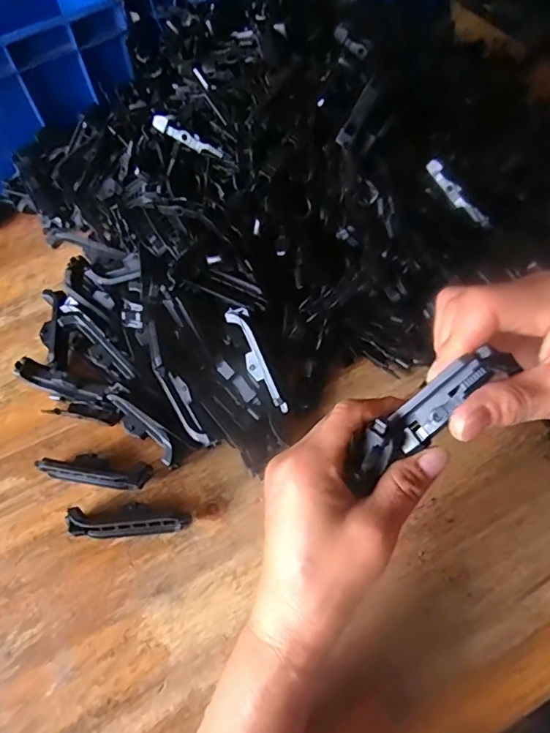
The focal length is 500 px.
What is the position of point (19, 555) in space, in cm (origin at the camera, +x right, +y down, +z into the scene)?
(-15.8, 11.7, 31.2)

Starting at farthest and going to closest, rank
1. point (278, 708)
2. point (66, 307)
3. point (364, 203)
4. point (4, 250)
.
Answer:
point (4, 250) > point (66, 307) > point (364, 203) > point (278, 708)

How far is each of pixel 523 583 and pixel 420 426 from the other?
0.13m

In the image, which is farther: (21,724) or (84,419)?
(84,419)

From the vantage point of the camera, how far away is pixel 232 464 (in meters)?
0.33

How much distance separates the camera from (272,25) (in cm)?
35.2

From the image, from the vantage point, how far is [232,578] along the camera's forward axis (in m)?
0.30

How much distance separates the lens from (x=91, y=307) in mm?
379

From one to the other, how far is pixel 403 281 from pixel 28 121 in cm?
34.9

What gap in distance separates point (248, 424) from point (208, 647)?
0.13 meters

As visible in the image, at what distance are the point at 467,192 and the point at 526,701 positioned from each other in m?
0.31

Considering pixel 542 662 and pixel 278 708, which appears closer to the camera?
pixel 278 708

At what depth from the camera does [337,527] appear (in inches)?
8.53

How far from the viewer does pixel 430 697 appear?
0.26 m

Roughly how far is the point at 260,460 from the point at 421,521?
106 mm

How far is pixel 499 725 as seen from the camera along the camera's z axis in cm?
25.5

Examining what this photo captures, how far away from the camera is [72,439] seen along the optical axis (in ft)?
1.14

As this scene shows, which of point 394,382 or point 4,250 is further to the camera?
point 4,250

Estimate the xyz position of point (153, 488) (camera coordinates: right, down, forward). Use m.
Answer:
(-0.079, 0.079, 0.327)

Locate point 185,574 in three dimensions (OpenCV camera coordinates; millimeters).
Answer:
(-54, 125, 303)

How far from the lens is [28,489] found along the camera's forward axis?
0.33 metres

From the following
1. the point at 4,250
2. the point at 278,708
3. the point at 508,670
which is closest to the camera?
the point at 278,708

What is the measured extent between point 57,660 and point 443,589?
22.2 cm
